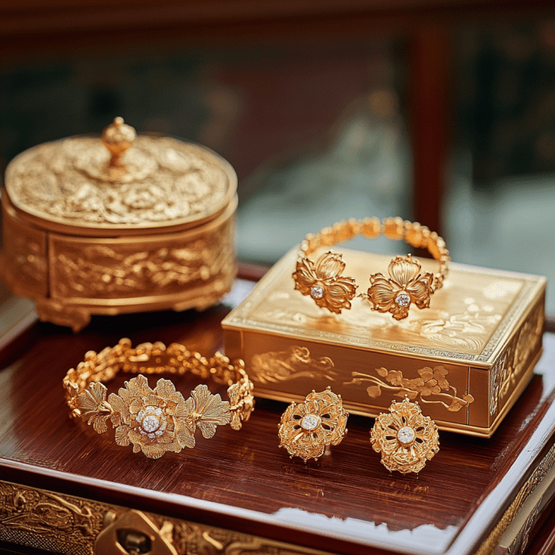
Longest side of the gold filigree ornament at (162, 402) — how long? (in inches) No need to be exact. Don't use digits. Three inches.
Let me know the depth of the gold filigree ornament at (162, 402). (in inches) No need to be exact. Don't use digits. Twenty inches.
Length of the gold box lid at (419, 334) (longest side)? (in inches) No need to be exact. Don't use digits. Four inches.
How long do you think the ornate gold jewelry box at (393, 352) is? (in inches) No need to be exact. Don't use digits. Five inches.
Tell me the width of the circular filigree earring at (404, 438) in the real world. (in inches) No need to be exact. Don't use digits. One inch.
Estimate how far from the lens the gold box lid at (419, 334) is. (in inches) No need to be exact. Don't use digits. Twenty-one inches.
